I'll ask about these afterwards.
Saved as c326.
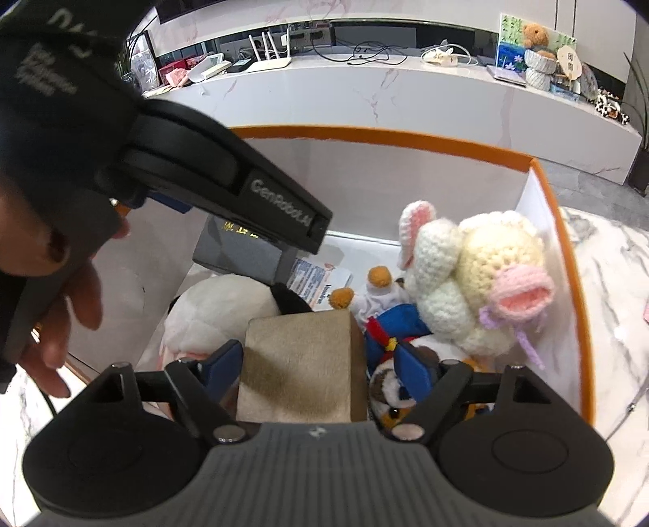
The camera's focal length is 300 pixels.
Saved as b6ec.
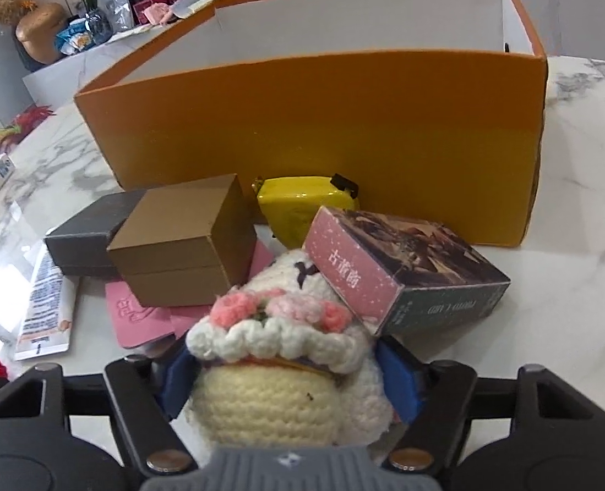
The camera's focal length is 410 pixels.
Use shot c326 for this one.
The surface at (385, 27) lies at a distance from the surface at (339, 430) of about 1.46 metres.
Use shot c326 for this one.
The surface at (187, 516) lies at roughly 0.03 metres from the camera.
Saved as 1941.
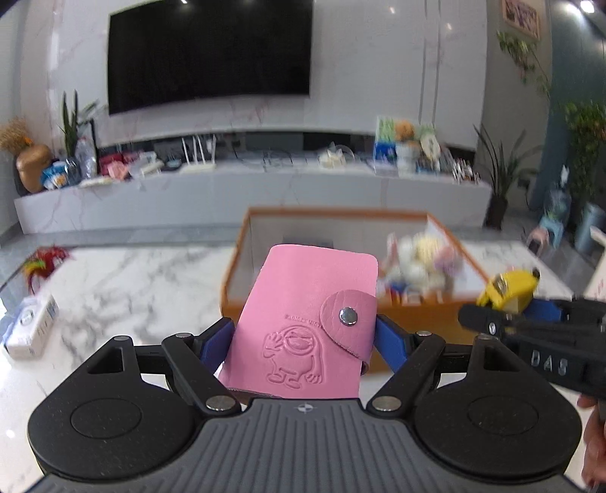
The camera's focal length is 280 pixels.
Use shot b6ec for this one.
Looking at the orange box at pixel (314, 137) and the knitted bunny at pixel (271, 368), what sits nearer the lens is the knitted bunny.
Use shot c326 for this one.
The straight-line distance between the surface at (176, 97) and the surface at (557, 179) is 1.76 metres.
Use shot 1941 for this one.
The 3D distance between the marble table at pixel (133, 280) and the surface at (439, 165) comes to 1.69 metres.
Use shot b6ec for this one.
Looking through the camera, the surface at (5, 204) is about 0.43 metres away.
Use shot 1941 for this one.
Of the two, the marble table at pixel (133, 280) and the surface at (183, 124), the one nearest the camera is the marble table at pixel (133, 280).
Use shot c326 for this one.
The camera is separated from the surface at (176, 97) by 1.18 metres.
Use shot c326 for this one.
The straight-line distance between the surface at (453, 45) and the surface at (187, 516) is 1.48 metres.
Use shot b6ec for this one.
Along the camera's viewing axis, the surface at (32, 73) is 1.88 metres out.
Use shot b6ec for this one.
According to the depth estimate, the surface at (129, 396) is 0.08 metres from the camera.
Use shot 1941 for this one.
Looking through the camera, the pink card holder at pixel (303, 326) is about 0.13 metres away.
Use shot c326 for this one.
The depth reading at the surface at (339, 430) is 0.06 metres.
